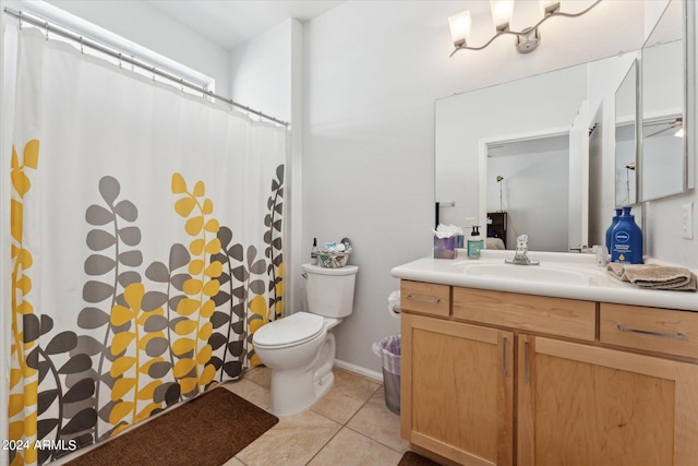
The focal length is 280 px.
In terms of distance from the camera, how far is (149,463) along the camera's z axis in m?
1.25

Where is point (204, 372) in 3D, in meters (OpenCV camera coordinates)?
(-0.89, 0.86, 1.74)

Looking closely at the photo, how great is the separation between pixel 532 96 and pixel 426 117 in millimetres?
550

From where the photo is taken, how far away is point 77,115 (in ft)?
4.14

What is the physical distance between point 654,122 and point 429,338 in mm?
1233

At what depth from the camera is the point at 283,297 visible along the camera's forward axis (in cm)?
227

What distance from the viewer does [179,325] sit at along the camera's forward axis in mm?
1625

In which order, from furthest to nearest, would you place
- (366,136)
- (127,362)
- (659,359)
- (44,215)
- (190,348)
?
(366,136) → (190,348) → (127,362) → (44,215) → (659,359)

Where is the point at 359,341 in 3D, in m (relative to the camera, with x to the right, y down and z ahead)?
(0.07, 0.77, 2.02)

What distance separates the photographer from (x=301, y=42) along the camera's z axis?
227 centimetres

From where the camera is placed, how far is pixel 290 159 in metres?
2.25

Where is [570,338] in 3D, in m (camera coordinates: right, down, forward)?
(0.72, 0.35, 0.93)

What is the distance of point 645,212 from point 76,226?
98.1 inches

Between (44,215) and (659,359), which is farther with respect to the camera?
(44,215)

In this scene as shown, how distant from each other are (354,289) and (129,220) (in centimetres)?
137

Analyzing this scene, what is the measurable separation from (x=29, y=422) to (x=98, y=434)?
0.30 meters

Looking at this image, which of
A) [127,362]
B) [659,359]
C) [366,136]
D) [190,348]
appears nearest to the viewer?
[659,359]

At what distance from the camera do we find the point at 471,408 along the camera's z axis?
1.10m

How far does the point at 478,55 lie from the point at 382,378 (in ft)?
6.80

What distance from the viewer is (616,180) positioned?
4.30 feet

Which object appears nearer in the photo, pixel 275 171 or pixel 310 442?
pixel 310 442

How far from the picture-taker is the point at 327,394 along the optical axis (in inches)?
70.1
